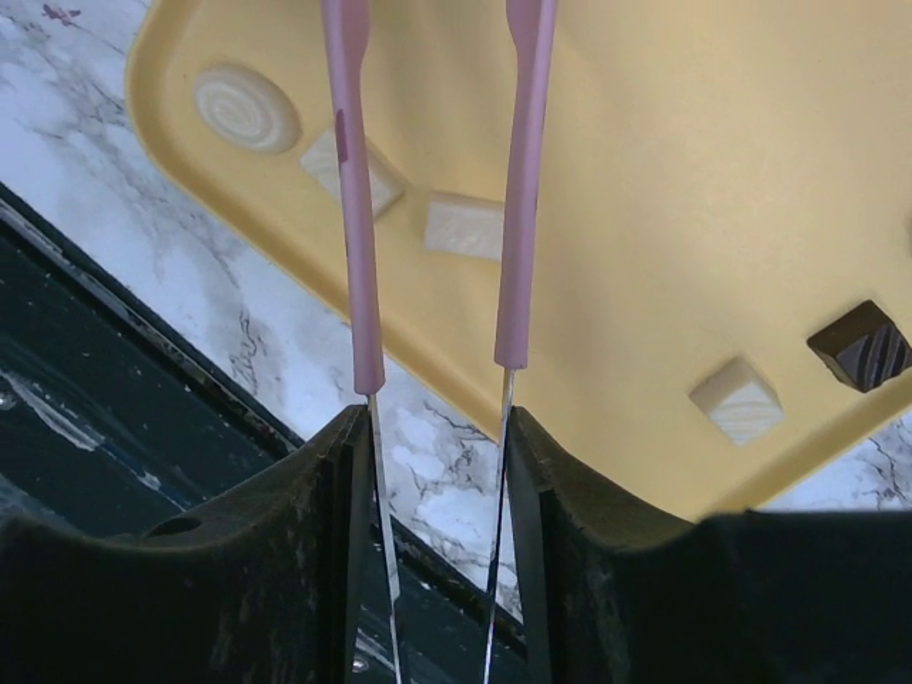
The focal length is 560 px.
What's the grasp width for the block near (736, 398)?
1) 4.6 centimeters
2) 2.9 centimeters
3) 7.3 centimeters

2

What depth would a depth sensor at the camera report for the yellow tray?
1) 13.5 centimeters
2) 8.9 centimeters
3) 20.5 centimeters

3

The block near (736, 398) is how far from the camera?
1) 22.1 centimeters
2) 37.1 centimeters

1

